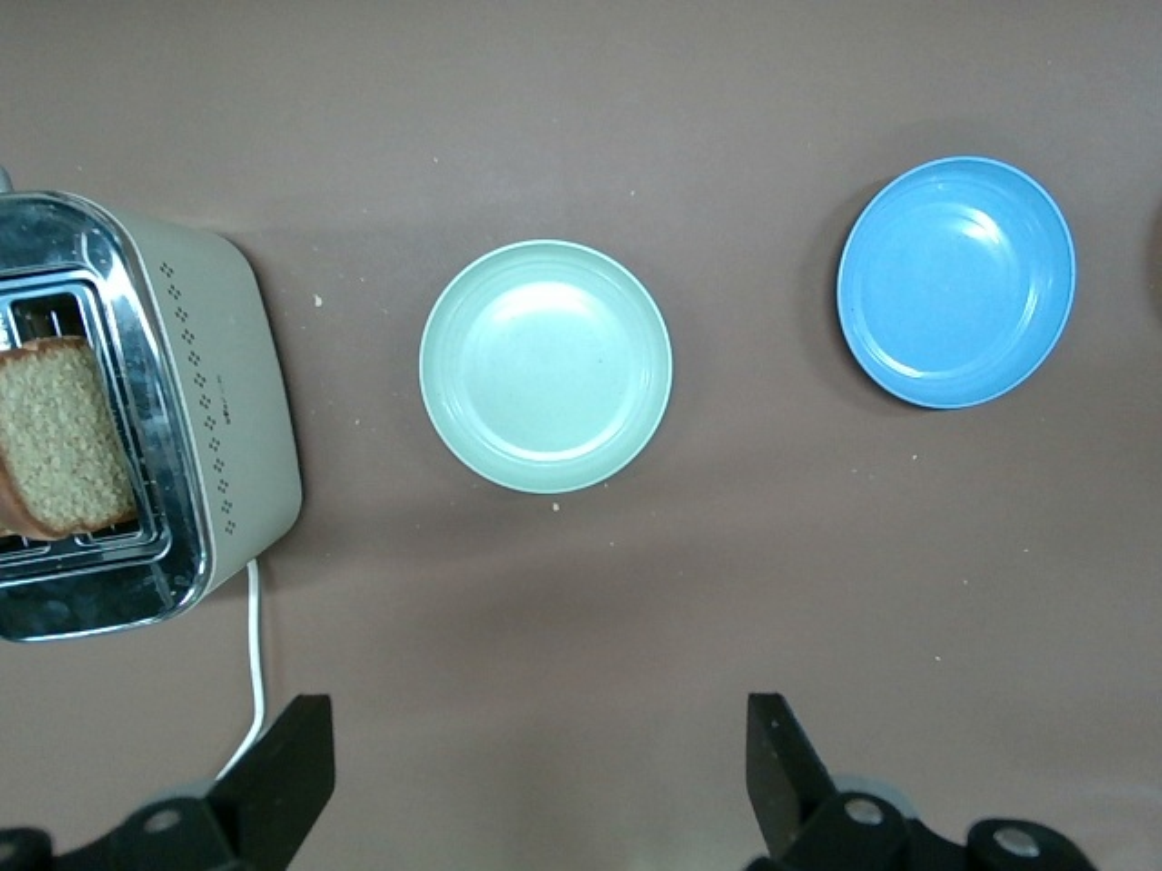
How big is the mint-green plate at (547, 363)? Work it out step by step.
True span ≈ 20.1 cm
Edges: (545, 240), (545, 492)
Apparent span = 492 - 240 = 252 px
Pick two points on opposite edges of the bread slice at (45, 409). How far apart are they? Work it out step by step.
True span ≈ 10.5 cm
Edges: (31, 341), (72, 534)
Apparent span = √((72 - 31)² + (534 - 341)²) = 197 px
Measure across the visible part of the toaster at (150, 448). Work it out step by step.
True span ≈ 24.2 cm
Edges: (150, 218), (150, 623)
Apparent span = 623 - 218 = 405 px
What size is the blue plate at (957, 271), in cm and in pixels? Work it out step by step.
True span ≈ 20.1 cm
Edges: (955, 156), (955, 407)
Apparent span = 407 - 156 = 251 px
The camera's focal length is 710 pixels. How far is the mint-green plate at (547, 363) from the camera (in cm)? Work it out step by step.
Depth = focal length × true span / apparent span = 710 × 20.1 / 252 = 56.6 cm
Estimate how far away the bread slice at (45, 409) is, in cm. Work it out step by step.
Depth = focal length × true span / apparent span = 710 × 10.5 / 197 = 37.8 cm
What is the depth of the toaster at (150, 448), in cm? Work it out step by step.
Depth = focal length × true span / apparent span = 710 × 24.2 / 405 = 42.4 cm
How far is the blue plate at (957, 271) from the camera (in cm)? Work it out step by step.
Depth = focal length × true span / apparent span = 710 × 20.1 / 251 = 56.9 cm
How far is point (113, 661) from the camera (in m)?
0.597
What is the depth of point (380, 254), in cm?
55.8
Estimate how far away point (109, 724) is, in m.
0.606
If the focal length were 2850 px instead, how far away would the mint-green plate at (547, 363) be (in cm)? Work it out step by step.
Depth = focal length × true span / apparent span = 2850 × 20.1 / 252 = 227.3 cm
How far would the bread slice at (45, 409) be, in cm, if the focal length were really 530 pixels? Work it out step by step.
Depth = focal length × true span / apparent span = 530 × 10.5 / 197 = 28.2 cm
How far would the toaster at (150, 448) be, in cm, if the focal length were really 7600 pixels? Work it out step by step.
Depth = focal length × true span / apparent span = 7600 × 24.2 / 405 = 454.1 cm
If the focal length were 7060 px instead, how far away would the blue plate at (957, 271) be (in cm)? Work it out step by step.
Depth = focal length × true span / apparent span = 7060 × 20.1 / 251 = 565.4 cm
